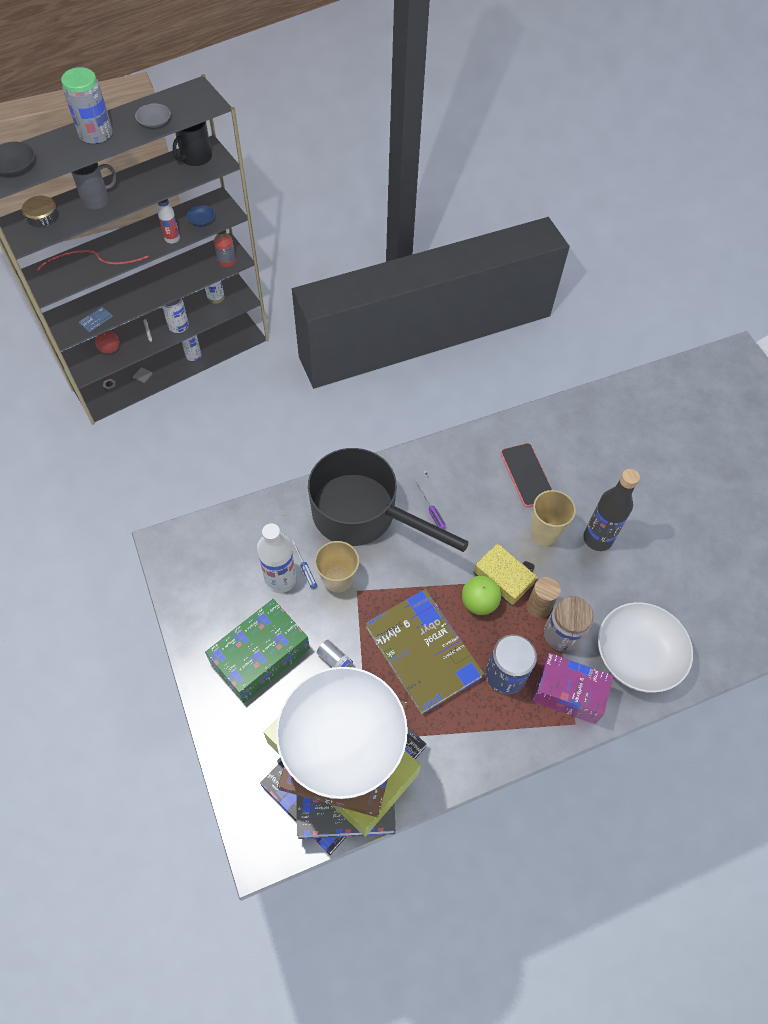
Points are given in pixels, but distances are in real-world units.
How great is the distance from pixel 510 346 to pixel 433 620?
5.283ft

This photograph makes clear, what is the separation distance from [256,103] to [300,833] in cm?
316.8

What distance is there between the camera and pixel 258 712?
1468 millimetres

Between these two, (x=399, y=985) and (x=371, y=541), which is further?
(x=399, y=985)

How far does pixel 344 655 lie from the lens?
4.899ft

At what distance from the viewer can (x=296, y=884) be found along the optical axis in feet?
6.72

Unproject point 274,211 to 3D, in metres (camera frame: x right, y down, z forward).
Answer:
(-0.421, -1.154, 3.207)

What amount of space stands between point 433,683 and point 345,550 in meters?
0.29

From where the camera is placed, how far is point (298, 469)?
2.64 m

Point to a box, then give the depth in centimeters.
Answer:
[573,688], 143.7 centimeters

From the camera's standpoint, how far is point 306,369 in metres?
2.79

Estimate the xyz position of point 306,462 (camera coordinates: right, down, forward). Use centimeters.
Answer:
(-24.6, -15.7, 265.0)

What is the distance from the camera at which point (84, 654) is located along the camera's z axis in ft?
7.62

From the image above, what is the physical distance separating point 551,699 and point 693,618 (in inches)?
13.52

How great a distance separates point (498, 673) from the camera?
4.667ft

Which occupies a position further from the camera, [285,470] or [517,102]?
[517,102]

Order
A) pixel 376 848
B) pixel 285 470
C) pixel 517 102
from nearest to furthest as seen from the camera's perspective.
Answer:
pixel 376 848, pixel 285 470, pixel 517 102

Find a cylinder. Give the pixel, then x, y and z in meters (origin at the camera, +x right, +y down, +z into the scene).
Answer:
[543, 597], at (0.286, 0.153, 1.495)

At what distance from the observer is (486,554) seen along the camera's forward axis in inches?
62.36
